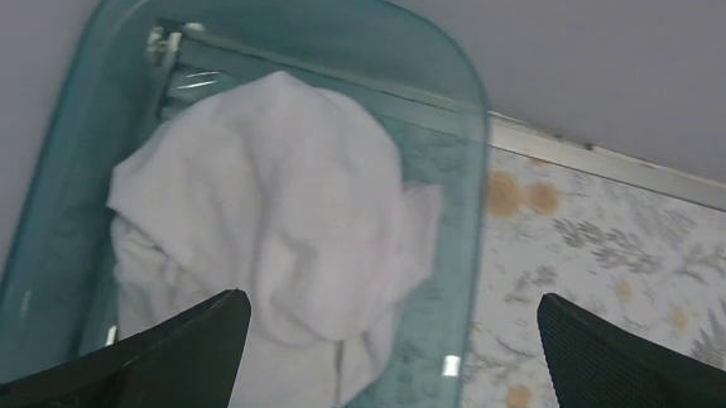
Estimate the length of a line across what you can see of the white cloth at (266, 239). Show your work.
True span ~ 21.2 cm
Edges: (139, 150), (395, 329)
Span in the image = sqrt((395 - 139)**2 + (329 - 150)**2) = 312 px
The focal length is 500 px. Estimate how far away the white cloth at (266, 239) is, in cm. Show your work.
Depth = focal length * true span / span in the image = 500 * 21.2 / 312 = 34.0 cm
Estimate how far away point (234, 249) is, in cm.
32.8
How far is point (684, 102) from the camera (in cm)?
36.9
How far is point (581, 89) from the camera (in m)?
0.379
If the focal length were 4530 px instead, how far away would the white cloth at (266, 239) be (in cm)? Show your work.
Depth = focal length * true span / span in the image = 4530 * 21.2 / 312 = 307.8 cm
